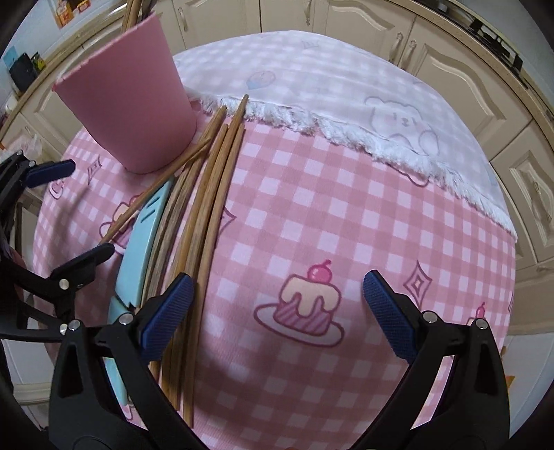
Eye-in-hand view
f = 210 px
front-most of the surface at (359, 206), the surface at (302, 91): the surface at (359, 206)
the surface at (175, 93) z-depth: 12.4 cm
depth of the surface at (342, 354): 10.6 cm
